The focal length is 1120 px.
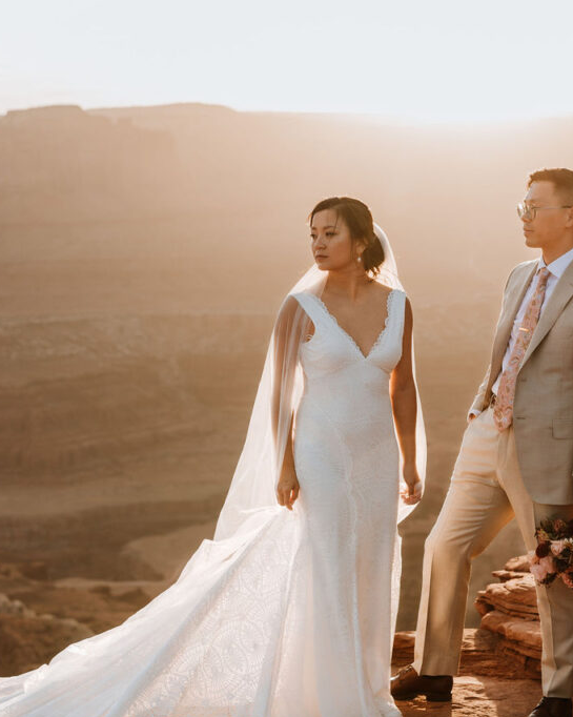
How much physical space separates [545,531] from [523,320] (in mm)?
753

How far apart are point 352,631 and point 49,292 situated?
222 feet

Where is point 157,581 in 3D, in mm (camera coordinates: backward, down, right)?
(-40654, 8038, -4654)

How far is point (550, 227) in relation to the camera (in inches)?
154

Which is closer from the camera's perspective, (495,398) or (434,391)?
(495,398)

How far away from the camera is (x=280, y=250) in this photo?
7468 centimetres

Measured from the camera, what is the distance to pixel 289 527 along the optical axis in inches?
160

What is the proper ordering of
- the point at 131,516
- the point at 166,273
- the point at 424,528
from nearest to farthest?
the point at 424,528, the point at 131,516, the point at 166,273

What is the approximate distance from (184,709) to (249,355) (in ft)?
193

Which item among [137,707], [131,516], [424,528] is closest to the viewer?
[137,707]

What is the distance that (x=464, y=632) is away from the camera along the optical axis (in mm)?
5034

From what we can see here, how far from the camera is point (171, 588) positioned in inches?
165

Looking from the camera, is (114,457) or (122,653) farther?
(114,457)

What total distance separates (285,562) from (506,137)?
7272cm

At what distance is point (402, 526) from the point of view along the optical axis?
37.0m

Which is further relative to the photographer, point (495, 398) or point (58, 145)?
point (58, 145)

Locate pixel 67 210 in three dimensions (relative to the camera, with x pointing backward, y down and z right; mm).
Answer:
(-76842, -10170, -15044)

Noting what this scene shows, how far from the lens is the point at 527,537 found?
417 cm

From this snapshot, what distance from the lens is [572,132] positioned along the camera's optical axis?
74.9 m

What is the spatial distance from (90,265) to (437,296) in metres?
22.4

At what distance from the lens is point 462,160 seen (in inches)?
3016

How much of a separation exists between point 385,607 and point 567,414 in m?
0.96

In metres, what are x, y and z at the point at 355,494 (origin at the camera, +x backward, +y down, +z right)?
(-4.04, 0.49, 0.25)
